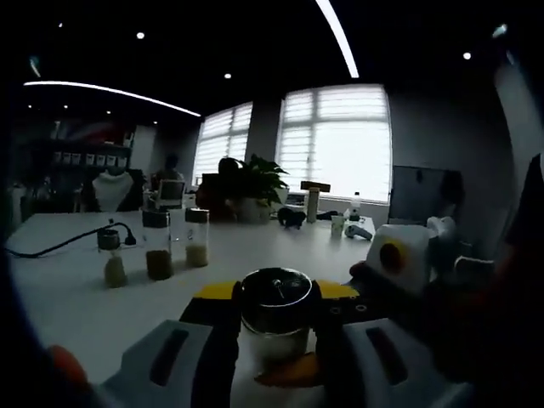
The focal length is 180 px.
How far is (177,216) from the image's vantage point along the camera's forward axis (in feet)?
2.840

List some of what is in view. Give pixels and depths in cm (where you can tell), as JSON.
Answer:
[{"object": "potted plant", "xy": [253, 189], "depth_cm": 92.3}, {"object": "white table", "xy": [68, 293]}]

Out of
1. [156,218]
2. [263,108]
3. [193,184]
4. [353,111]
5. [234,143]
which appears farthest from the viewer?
[193,184]

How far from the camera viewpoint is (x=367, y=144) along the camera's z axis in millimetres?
2047

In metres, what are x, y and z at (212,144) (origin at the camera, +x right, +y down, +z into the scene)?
(-1.439, -1.315, 3.620)

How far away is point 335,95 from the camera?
7.359 ft

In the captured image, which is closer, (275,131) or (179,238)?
(179,238)

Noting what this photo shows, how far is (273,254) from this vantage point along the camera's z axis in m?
0.483

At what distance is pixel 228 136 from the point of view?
3372mm

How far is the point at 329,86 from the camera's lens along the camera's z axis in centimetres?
224.2

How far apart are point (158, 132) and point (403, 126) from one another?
18.471ft

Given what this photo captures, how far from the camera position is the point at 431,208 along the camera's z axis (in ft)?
4.465

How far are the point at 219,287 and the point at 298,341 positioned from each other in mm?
62

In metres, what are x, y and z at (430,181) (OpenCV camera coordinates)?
(1.619, -0.235, 1.374)

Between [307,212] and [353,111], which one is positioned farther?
[353,111]

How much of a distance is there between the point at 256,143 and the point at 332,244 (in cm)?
263.3

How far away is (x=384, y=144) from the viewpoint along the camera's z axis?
191.8 cm

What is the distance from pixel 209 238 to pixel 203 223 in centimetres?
24.6
